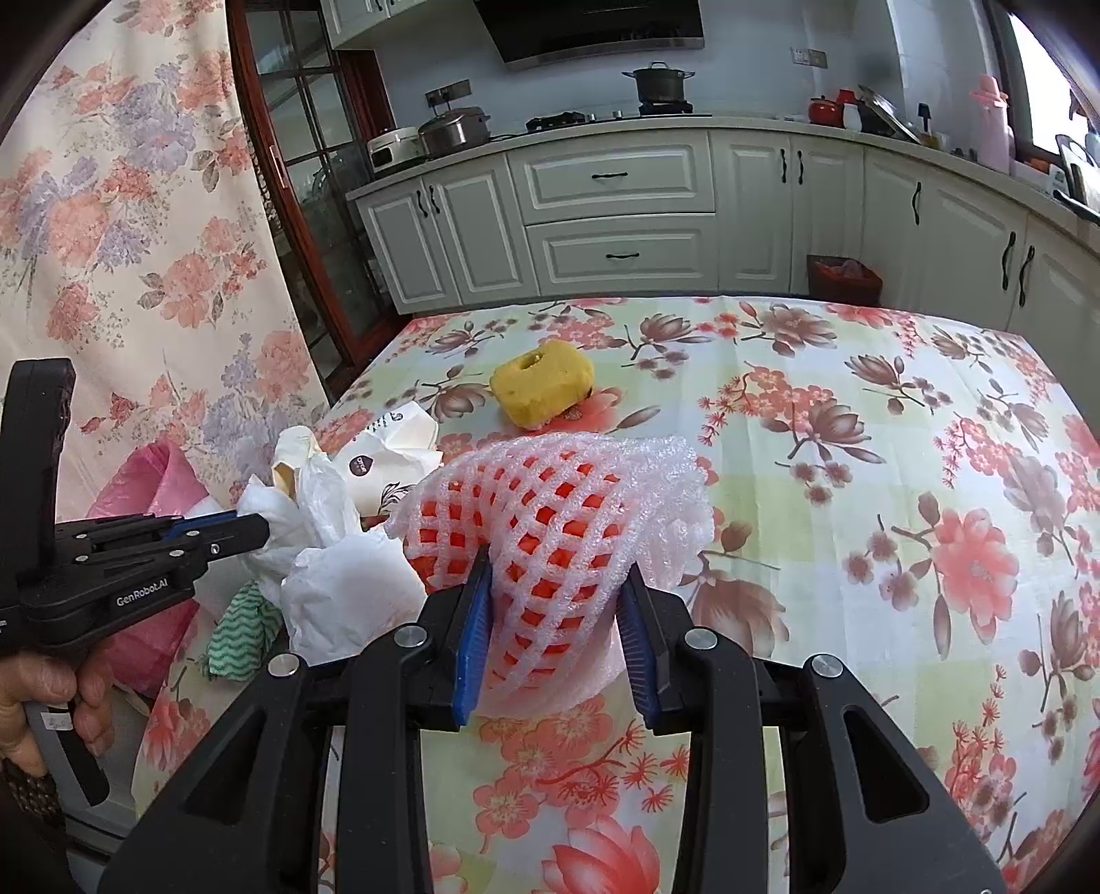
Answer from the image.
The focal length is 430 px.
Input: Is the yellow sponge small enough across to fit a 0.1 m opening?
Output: Yes
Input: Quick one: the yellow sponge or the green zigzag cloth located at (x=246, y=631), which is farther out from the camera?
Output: The yellow sponge
